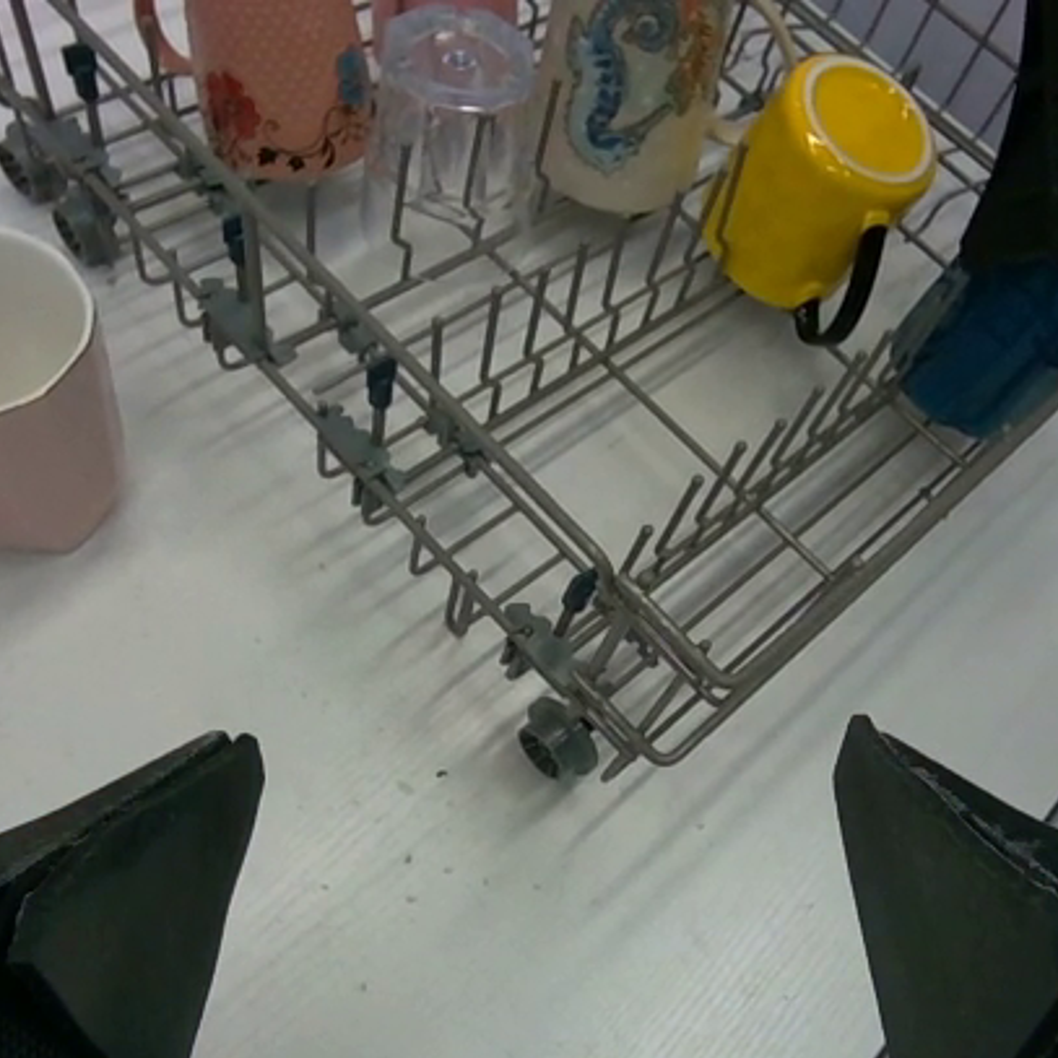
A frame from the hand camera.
### What's the grasp width for the yellow mug at (833, 162)? (in cm) Answer in JSON.
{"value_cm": 7.9}

### Please report the distance between the lens and the blue mug at (989, 339). (in cm) Answer in JSON.
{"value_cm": 46.0}

### Work out how far the yellow mug at (833, 162) is from the camera's viewpoint. (in cm) Answer in JSON.
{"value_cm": 44.3}

